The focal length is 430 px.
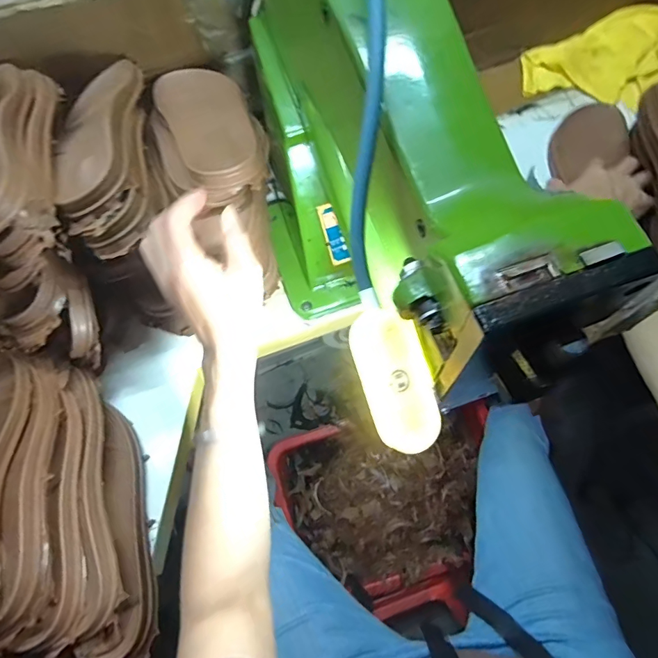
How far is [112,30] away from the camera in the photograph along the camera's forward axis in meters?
0.500

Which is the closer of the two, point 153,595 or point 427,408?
point 427,408

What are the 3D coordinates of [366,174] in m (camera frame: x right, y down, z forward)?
(0.018, -0.076, 0.212)

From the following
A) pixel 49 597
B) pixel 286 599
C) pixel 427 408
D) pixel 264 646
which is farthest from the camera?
pixel 286 599

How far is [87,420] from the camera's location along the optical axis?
0.479 m

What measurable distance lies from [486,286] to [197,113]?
45.0 cm

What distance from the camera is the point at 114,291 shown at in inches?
20.95

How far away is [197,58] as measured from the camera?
577 millimetres

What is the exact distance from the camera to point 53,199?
38.4cm

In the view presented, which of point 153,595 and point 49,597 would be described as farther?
point 153,595

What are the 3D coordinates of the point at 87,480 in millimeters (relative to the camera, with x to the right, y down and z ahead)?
(-249, 156, 446)

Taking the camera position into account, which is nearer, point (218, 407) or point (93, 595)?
point (218, 407)

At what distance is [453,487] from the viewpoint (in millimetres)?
1012

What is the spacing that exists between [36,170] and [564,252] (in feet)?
1.431

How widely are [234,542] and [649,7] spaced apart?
993 millimetres

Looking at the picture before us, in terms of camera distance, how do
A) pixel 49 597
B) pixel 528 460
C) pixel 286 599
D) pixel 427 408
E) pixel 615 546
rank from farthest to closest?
pixel 615 546 → pixel 528 460 → pixel 286 599 → pixel 49 597 → pixel 427 408

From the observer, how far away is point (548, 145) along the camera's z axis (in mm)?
642

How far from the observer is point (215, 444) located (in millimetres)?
349

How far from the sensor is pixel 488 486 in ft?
2.165

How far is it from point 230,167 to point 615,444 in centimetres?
123.8

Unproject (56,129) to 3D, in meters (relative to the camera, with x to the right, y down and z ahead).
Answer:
(-0.279, -0.204, 0.442)

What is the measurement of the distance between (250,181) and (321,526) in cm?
87.3

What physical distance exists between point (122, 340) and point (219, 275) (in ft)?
0.956
